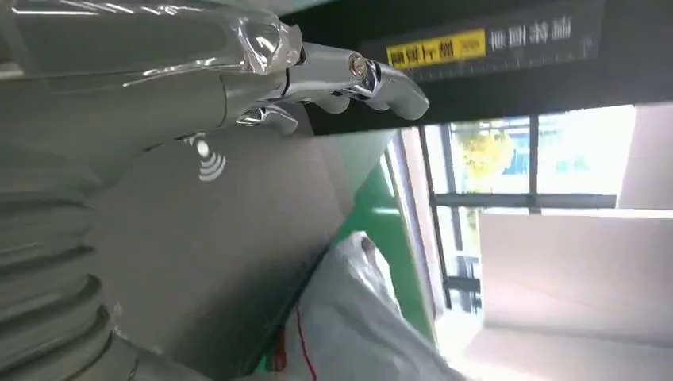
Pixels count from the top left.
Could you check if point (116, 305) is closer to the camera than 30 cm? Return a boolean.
True
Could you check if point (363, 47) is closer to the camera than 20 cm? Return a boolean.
False
